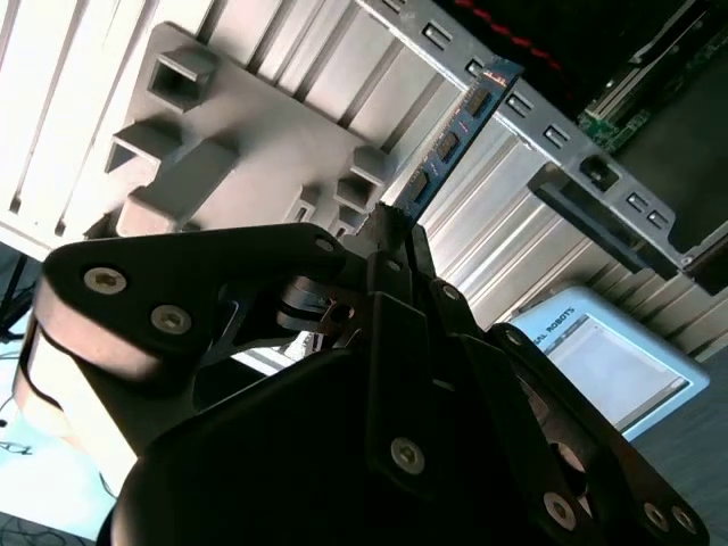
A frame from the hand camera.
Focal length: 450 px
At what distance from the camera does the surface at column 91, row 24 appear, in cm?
32.0
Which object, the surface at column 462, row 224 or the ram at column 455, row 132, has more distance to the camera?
surface at column 462, row 224
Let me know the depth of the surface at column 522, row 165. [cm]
37.0
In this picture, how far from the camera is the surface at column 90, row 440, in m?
0.073
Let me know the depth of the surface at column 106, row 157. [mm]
331
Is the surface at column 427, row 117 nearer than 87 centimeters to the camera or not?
yes
